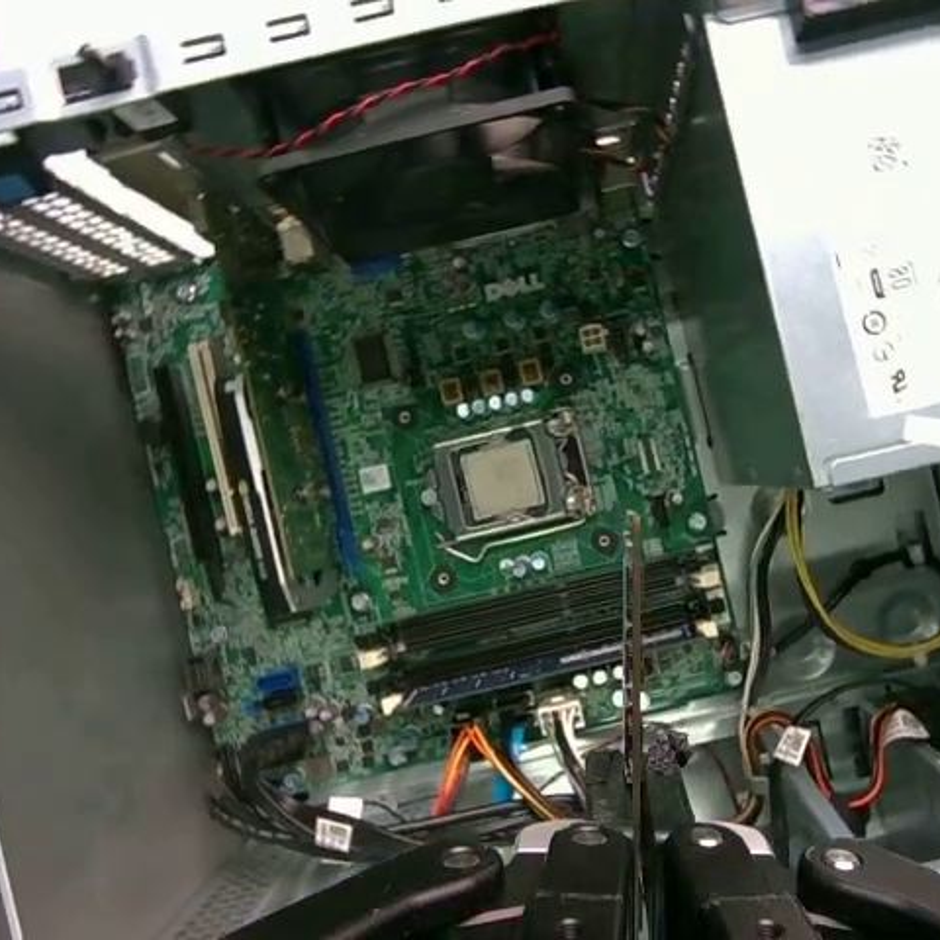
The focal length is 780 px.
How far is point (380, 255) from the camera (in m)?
0.292
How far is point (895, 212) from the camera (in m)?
0.210
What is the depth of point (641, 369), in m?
0.351
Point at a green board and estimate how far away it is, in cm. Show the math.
Pixel: (521, 331)
Edge pixels: (164, 526), (685, 403)
Size in pixels = √((685 − 164)² + (526 − 403)²) = 535 px
Actual size ≈ 24.2 cm
Depth = focal length × actual size / size in pixels = 780 × 24.2 / 535 = 35.3 cm
